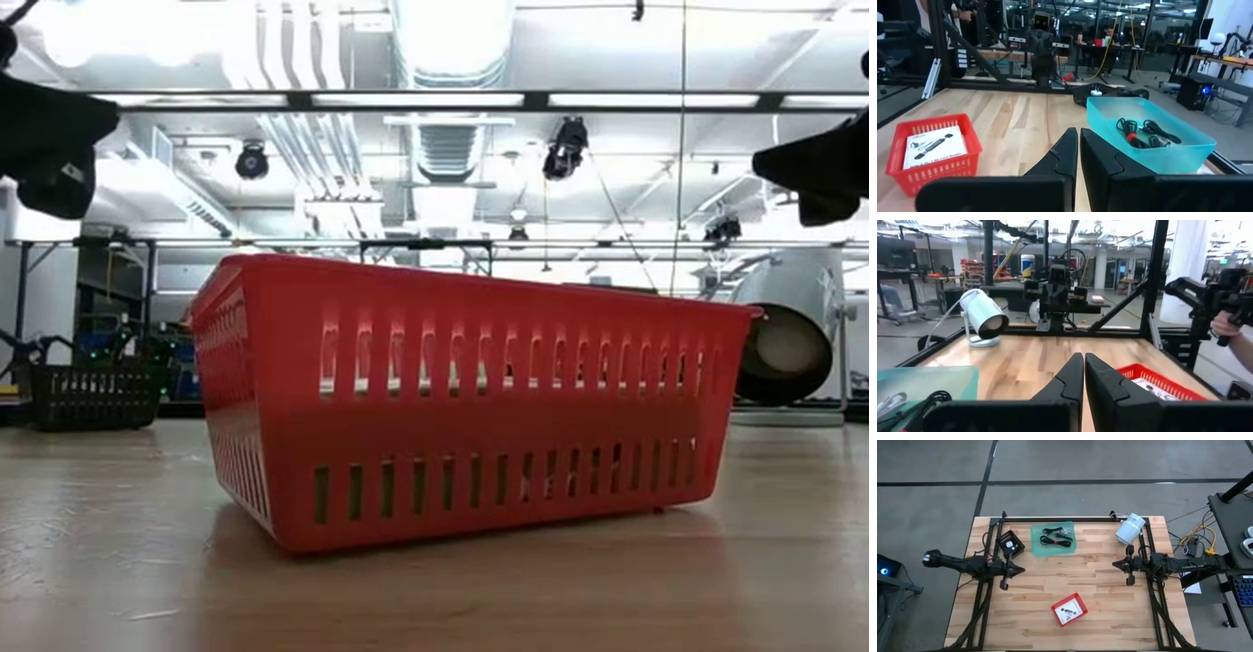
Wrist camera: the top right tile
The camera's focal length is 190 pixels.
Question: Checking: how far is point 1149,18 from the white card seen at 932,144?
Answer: 15.5 feet.

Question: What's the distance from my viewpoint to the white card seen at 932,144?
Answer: 1.1 feet.

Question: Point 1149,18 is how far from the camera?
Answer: 13.5 feet.

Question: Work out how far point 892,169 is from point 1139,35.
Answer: 15.2 feet.

